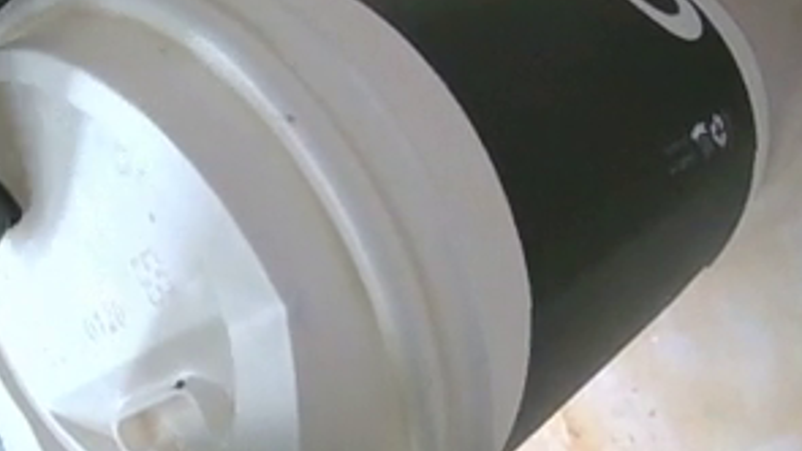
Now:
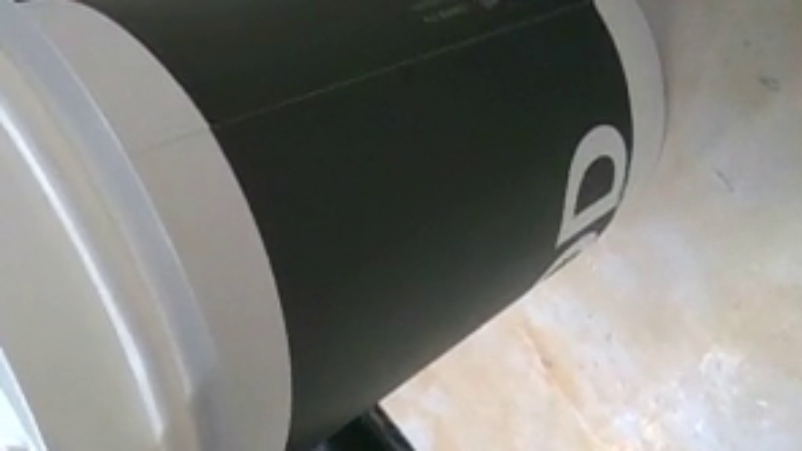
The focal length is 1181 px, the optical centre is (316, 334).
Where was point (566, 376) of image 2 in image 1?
[594, 447]
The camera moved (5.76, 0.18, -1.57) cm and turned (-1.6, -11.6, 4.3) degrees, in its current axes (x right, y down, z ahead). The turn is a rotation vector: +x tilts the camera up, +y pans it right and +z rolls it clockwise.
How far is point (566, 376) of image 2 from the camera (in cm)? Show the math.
In image 1: (594, 447)
Lens distortion: small
Without the rotation = (594, 447) rotated by (1.6, 11.6, -4.3) degrees = (869, 389)
Disparity in x = 869 − 566 = 303 px
Pixels from centre = 869 − 316 = 553 px
Depth = (focal length × move right − pixels from centre × move ahead) ÷ disparity = (1181 × 5.76 − 553 × (-1.57)) ÷ 303 = (6802.56 − (-868.21)) ÷ 303 = 7670.77 ÷ 303 = 25.3 cm
